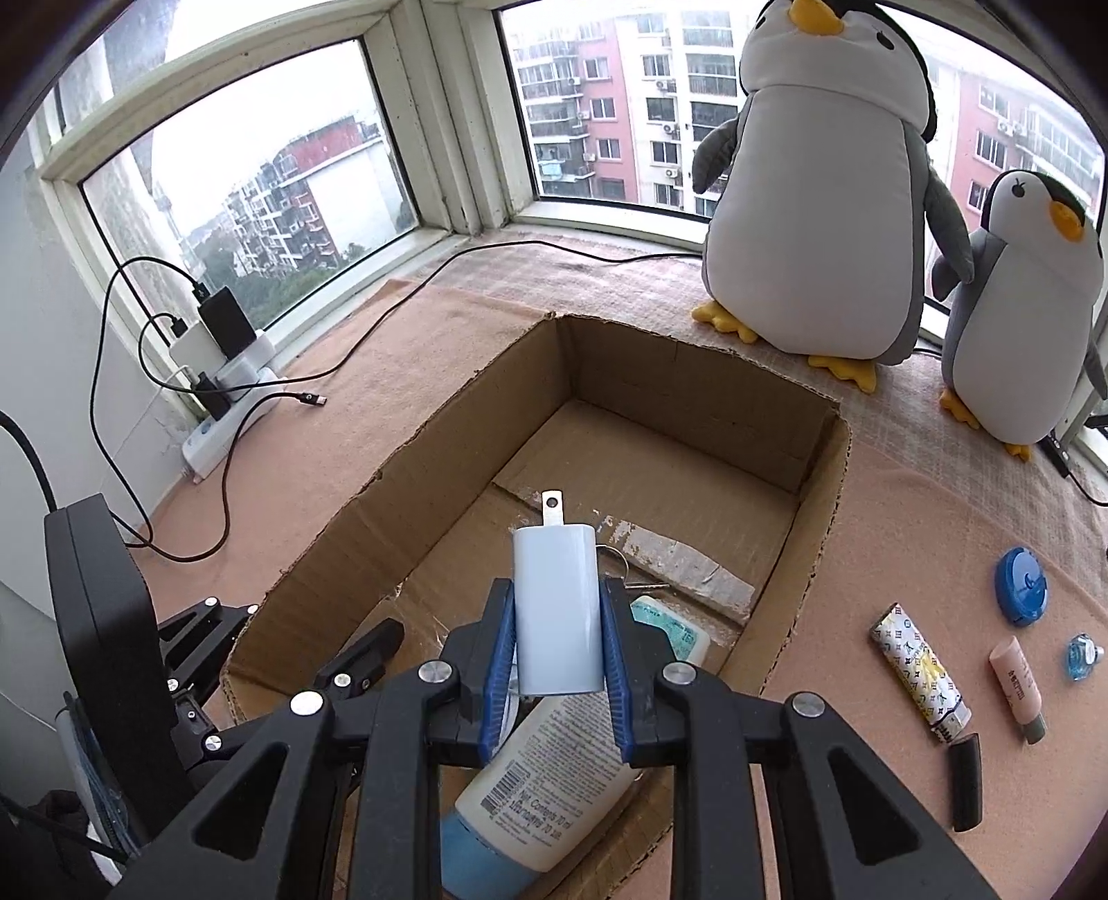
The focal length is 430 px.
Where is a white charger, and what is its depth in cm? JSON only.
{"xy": [559, 648], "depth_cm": 10.0}
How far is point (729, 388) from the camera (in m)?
0.192
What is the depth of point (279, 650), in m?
0.158
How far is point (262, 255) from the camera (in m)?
0.348
